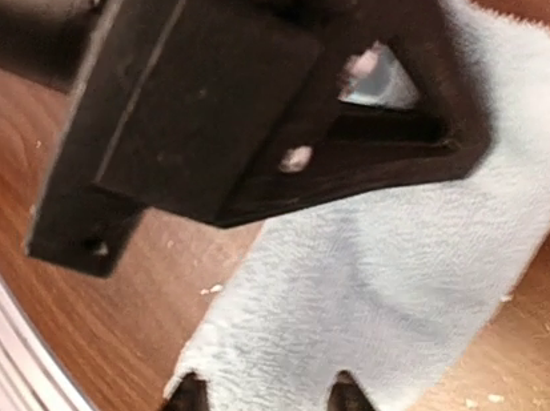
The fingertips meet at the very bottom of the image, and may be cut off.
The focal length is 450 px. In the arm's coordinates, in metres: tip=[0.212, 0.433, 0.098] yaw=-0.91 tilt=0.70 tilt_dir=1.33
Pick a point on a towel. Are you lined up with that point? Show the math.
Towel: pixel (378, 285)
Where the gripper would land, going straight down: (325, 346)
Error right in the image ≈ 0.015 m
Error up in the image ≈ 0.019 m
Image right, in the arm's axes = (cos(yaw), sin(yaw)) = (cos(-0.91), sin(-0.91)) = (0.614, -0.790)
Image up, in the arm's axes = (-sin(yaw), cos(yaw)) = (0.790, 0.614)
Move = error right * image right + error up * image up = 0.015 * (0.614, -0.790) + 0.019 * (0.790, 0.614) = (0.024, 0.000) m
Goal = tip + move = (0.212, 0.433) + (0.024, 0.000) = (0.236, 0.433) m
Distance to move = sqrt(0.024^2 + 0.000^2) = 0.024 m
Lined up (within 0.02 m)? 0.024 >= 0.02, so no
